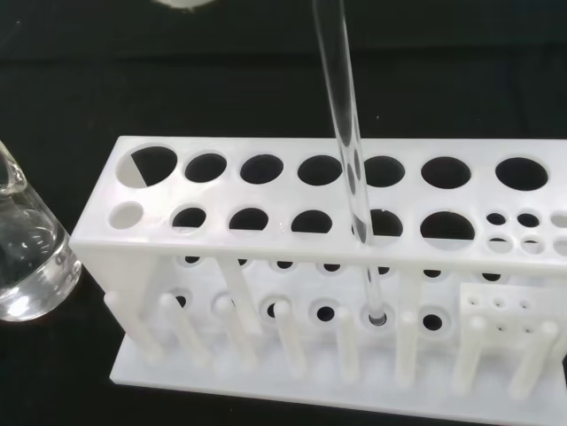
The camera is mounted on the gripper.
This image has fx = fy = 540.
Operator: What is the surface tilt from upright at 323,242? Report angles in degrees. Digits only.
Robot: 89
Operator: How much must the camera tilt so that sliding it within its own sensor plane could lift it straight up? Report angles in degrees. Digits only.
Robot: 51
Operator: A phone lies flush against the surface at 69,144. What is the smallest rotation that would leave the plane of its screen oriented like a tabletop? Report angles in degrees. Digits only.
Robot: 0
